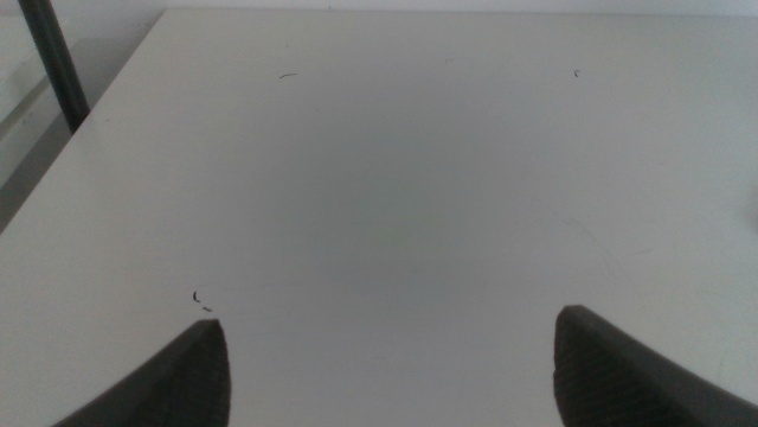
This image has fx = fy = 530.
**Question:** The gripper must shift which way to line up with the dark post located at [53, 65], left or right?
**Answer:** Left

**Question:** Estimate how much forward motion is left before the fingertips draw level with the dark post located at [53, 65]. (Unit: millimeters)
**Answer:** About 304 mm

